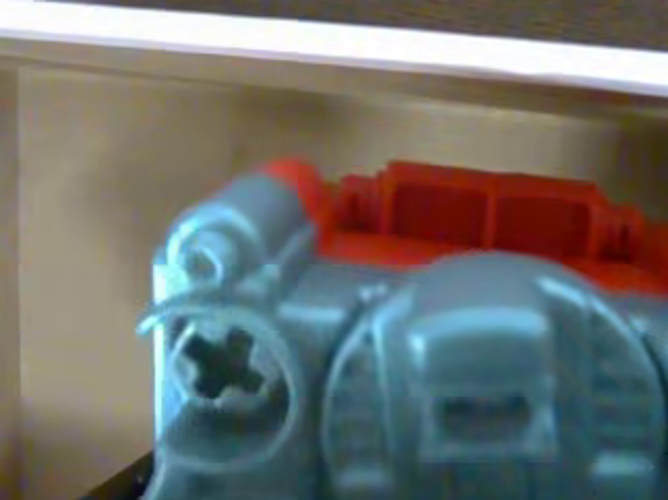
What's the distance to the point at <648, 282> from the camera position?
74mm.
Which sits closer to the camera, the point at <193, 180> or the red-and-grey toy vehicle at <505, 383>, in this frame?
The red-and-grey toy vehicle at <505, 383>.
What distance separates the point at <611, 377> from the camera?
65mm.
